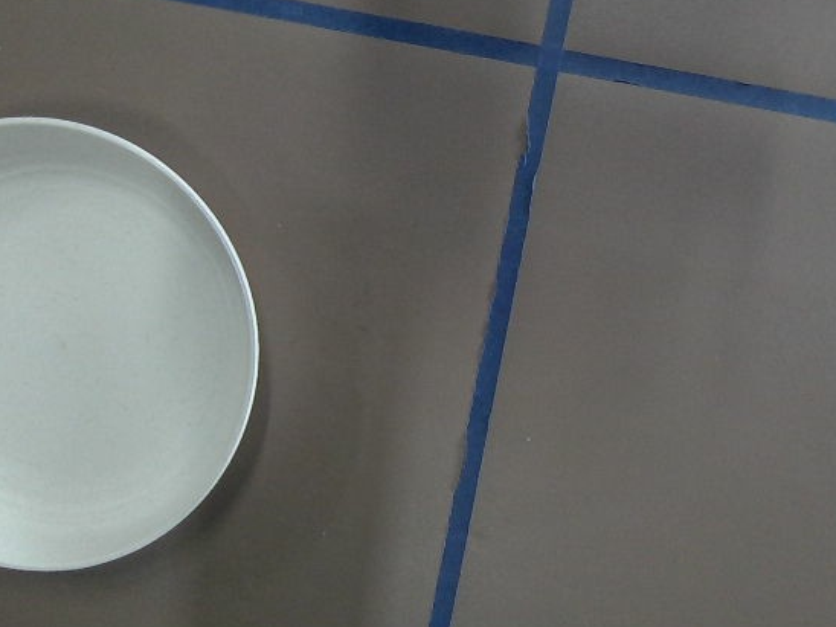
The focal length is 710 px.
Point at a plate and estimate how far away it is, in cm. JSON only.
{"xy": [102, 344], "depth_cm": 33.1}
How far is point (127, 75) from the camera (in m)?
0.326
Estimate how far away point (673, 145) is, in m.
0.319
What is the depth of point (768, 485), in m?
0.328
